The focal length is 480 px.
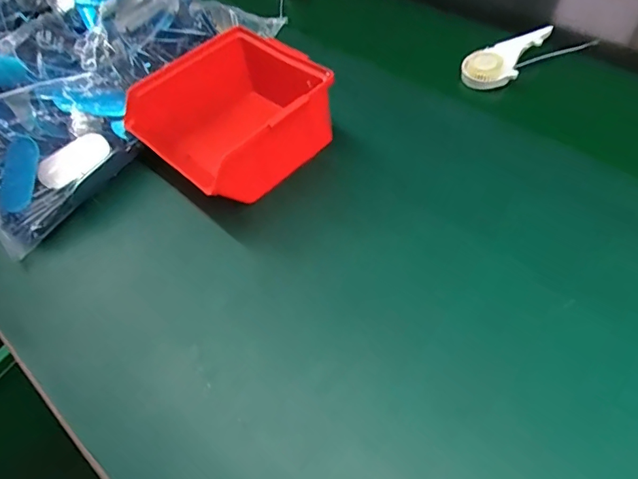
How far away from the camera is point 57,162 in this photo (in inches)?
14.74

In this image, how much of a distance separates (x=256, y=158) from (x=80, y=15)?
0.908 ft

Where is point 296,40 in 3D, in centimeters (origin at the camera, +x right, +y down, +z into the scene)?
(-2.6, -23.1, 55.9)

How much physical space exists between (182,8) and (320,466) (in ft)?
1.396

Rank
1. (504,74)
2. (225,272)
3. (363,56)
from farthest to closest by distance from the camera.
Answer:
(363,56) > (504,74) > (225,272)

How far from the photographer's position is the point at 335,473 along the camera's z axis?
1.230 ft

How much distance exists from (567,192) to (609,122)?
0.087m

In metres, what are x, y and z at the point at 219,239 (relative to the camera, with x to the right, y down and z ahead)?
(-0.074, 0.000, 0.357)

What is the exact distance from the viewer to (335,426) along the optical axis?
1.227 feet

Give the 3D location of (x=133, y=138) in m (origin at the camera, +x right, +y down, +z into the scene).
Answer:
(-0.158, -0.086, 0.408)

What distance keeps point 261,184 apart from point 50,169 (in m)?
0.161

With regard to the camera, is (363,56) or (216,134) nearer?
(216,134)

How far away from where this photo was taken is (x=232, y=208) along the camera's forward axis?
0.375 metres

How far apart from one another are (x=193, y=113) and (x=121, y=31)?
0.091 metres

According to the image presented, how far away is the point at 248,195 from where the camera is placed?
371 mm

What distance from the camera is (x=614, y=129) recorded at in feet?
1.338

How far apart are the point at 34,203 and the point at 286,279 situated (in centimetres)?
20.7

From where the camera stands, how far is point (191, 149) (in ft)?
1.426

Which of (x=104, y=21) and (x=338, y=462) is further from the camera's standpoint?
(x=104, y=21)

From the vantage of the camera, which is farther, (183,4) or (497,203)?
(183,4)

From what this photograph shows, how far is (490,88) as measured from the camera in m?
0.447

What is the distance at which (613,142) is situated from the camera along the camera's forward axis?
40.1 centimetres

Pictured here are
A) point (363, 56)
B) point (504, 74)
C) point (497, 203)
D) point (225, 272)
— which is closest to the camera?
point (225, 272)
